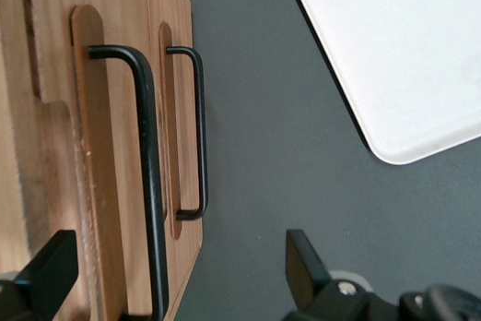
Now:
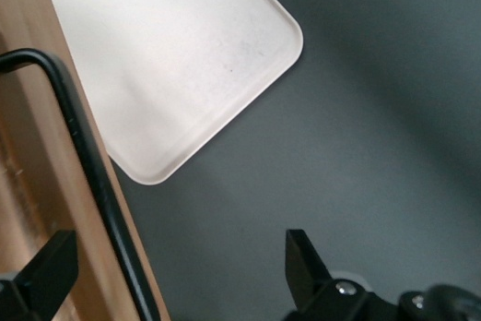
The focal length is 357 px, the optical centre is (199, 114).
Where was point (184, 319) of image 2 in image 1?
hidden
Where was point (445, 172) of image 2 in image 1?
out of view
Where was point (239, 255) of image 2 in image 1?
[446, 259]
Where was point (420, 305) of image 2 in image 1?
on the gripper
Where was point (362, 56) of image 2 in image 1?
out of view
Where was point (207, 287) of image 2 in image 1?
[399, 278]
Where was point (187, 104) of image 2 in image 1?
[459, 95]
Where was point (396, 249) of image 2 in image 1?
out of view
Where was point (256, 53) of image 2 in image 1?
out of view
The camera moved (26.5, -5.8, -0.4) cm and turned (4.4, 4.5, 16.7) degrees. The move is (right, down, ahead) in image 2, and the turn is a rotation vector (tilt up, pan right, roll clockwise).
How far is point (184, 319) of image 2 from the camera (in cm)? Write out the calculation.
In image 1: hidden, so can't triangulate
Depth by eye ~ 47.0 cm
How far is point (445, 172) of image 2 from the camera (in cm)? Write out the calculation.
In image 1: out of view, so can't triangulate
Depth by eye ~ 41.4 cm
